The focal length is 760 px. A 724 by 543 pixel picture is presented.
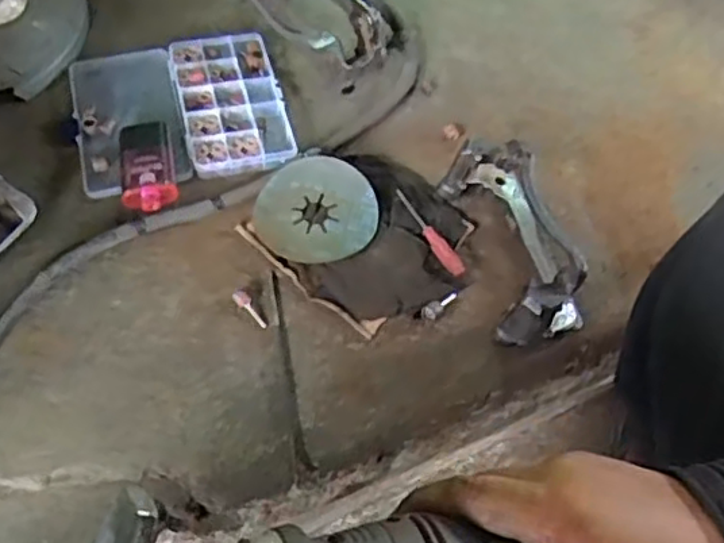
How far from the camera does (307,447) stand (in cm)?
57.4

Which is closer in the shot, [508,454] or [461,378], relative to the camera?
[461,378]

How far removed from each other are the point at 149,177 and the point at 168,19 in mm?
299

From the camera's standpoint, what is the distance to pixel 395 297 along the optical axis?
65.0 centimetres

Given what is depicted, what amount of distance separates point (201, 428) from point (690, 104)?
1.986 ft

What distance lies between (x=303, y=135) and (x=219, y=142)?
86mm

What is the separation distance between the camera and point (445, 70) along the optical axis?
830mm

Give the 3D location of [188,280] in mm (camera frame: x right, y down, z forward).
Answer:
(-149, 8, 653)

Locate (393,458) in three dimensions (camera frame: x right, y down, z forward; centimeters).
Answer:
(2.5, 14.8, 60.3)

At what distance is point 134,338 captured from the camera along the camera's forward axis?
61.6 cm

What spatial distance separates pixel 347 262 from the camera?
0.661 meters

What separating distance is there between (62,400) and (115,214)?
180 mm

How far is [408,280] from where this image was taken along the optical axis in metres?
0.657

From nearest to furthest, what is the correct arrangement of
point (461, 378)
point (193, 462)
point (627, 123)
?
point (193, 462) < point (461, 378) < point (627, 123)

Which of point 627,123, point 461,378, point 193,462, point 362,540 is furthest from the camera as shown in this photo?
point 627,123

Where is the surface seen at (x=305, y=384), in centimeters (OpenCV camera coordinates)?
(-4.5, 9.0, 60.8)

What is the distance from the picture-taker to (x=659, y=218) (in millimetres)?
736

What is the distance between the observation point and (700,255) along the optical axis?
456mm

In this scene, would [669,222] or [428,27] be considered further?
[428,27]

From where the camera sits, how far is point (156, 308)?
0.633m

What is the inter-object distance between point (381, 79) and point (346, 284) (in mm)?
265

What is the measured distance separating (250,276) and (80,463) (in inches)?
8.00

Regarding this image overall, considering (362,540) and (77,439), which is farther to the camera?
(77,439)
